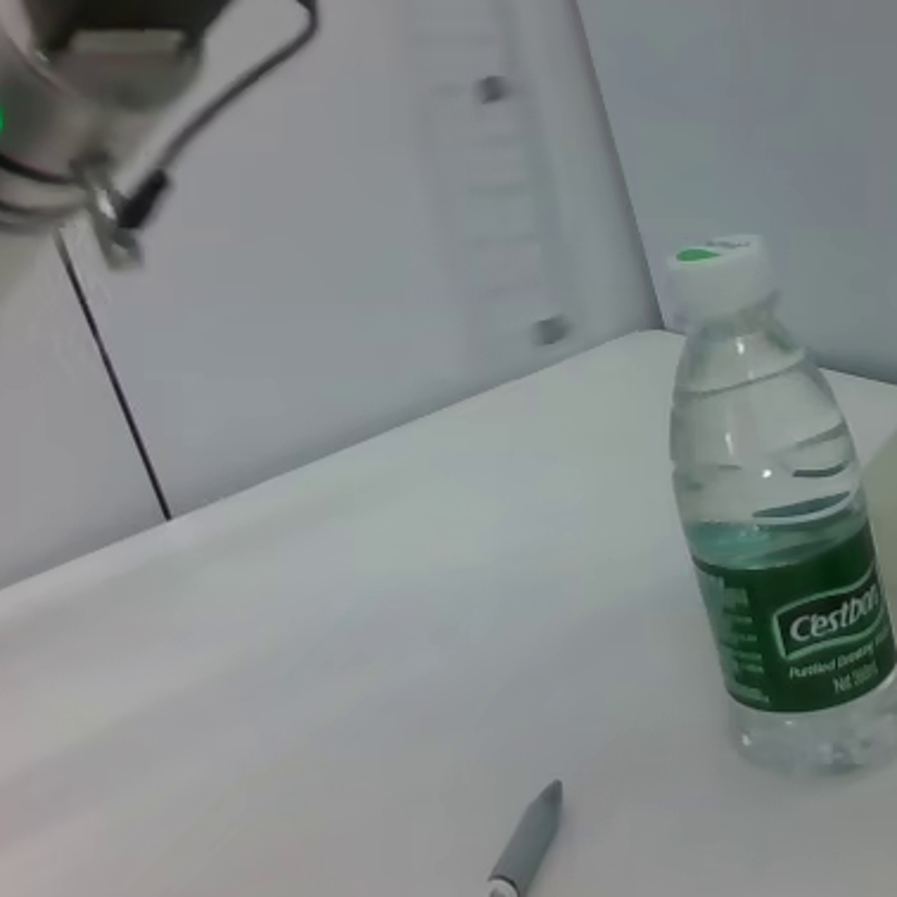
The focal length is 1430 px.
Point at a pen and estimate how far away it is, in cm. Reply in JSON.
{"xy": [518, 867], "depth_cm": 45.8}
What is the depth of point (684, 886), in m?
0.44
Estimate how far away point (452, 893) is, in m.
0.47
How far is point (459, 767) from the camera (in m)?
0.54
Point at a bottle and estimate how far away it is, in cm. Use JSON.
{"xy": [765, 463], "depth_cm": 43.9}
